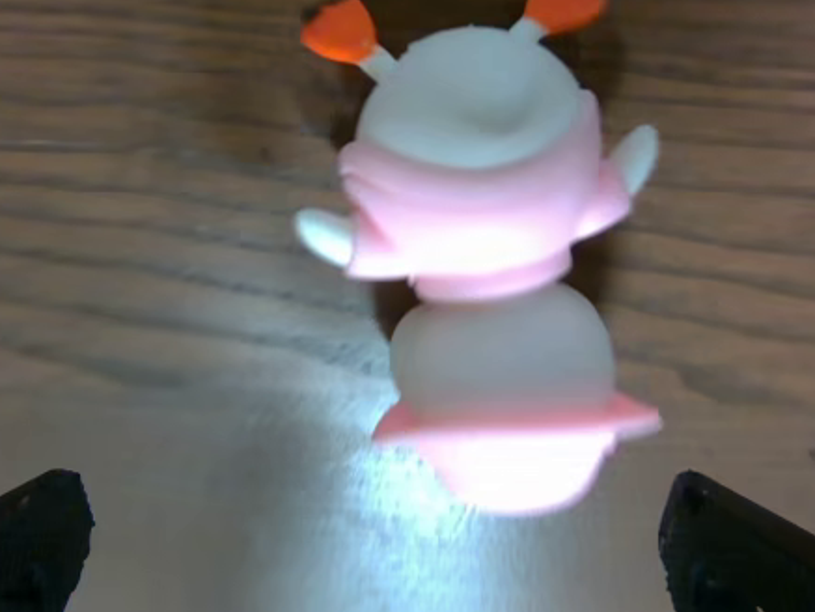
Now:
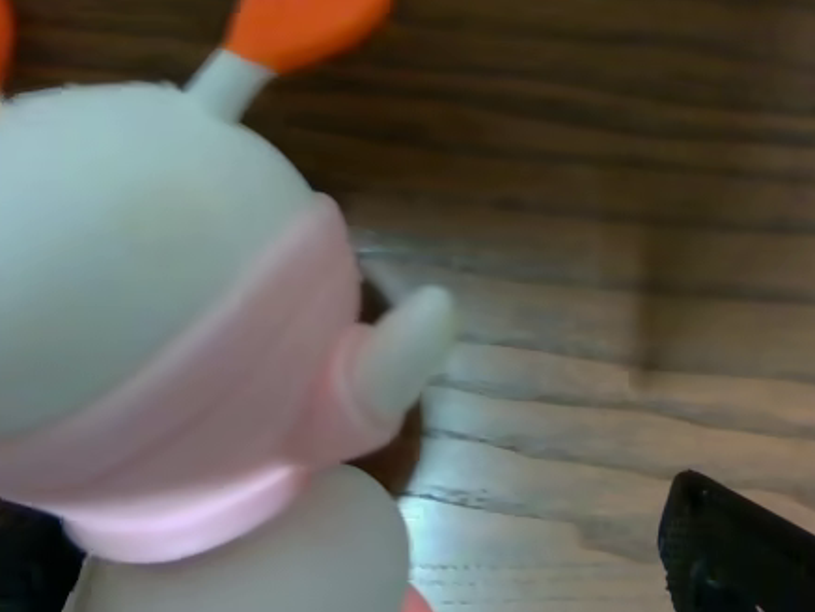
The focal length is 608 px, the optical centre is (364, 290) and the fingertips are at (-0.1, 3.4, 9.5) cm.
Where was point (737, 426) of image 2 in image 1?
[796, 293]
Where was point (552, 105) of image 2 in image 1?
[671, 69]
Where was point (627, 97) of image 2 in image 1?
[716, 63]
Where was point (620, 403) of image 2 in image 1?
[710, 274]
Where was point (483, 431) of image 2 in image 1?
[618, 294]
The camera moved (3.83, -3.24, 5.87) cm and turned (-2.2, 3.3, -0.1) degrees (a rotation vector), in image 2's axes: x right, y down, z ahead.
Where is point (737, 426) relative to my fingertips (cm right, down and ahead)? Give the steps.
Same point in image 1: (796, 293)
Lens distortion: small
Without the rotation = (796, 293) rotated by (2.2, -3.3, 0.1) degrees = (746, 271)
Disparity in y = 271 - 426 = -155 px
Pixels from centre = 271 - 290 = -19 px
Depth = (focal length × move down - pixels from centre × move ahead) / disparity = (608 × (-3.24) - (-19) × 5.87) / (-155) = (-1969.92 - (-111.53)) / (-155) = -1858.39 / (-155) = 12.0 cm
Right of the camera = (x - centre x) × depth / focal length = (737 - 364) × 12.0 / 608 = 7.4 cm
Down from the camera = (y - centre y) × depth / focal length = (426 - 290) × 12.0 / 608 = 2.7 cm
From the fingertips = (right, down, depth) - fingertips = (7.4, 2.7, 12.0) - (-0.1, 3.4, 9.5) = (7.5, -0.7, 2.5) cm
Between the fingers? no
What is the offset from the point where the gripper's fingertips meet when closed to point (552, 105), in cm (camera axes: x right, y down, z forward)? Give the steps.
Same point in image 1: (671, 69)
Lens distortion: small
Without the rotation = (671, 69) rotated by (2.2, -3.3, 0.1) degrees = (633, 49)
Disparity in x = 633 - 552 = 81 px
Pixels from centre = 633 - 364 = 269 px
Depth = (focal length × move right - pixels from centre × move ahead) / disparity = (608 × 3.83 - 269 × 5.87) / 81 = (2328.64 - 1579.03) / 81 = 749.61 / 81 = 9.3 cm
Right of the camera = (x - centre x) × depth / focal length = (552 - 364) × 9.3 / 608 = 2.9 cm
Down from the camera = (y - centre y) × depth / focal length = (105 - 290) × 9.3 / 608 = -2.8 cm
From the fingertips = (right, down, depth) - fingertips = (2.9, -2.8, 9.3) - (-0.1, 3.4, 9.5) = (3.0, -6.2, -0.2) cm
Between the fingers? no
